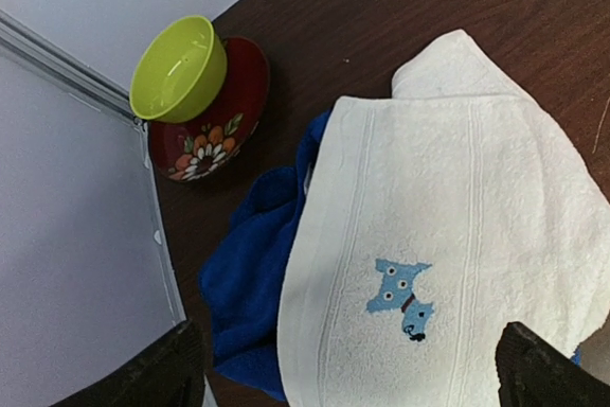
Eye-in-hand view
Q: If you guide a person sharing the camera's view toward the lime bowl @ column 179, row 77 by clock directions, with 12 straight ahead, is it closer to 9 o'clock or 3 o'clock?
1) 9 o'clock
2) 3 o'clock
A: 1
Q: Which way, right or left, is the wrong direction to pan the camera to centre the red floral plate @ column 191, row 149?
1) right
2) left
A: 1
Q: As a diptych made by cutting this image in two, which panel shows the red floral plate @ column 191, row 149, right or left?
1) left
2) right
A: 1
